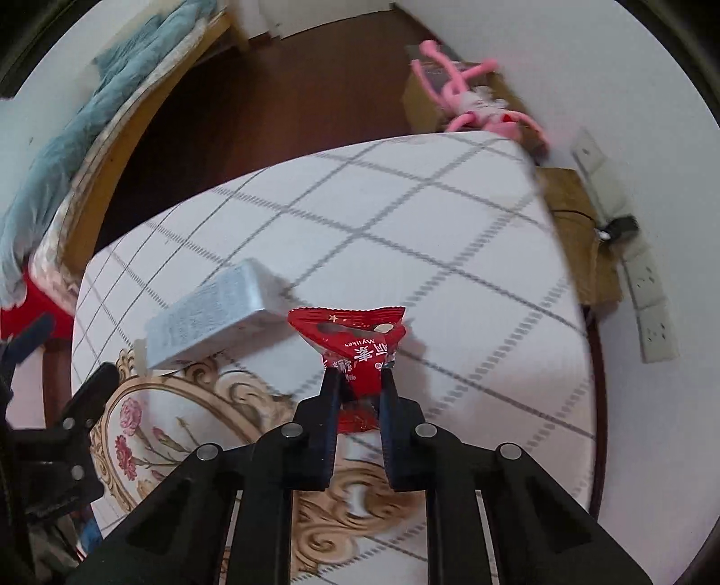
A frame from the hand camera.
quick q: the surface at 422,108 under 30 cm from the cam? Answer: no
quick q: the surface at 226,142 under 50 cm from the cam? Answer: no
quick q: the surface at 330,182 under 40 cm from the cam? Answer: yes
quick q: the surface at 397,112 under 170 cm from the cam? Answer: yes
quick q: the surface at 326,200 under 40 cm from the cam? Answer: yes
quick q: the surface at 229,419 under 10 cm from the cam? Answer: no
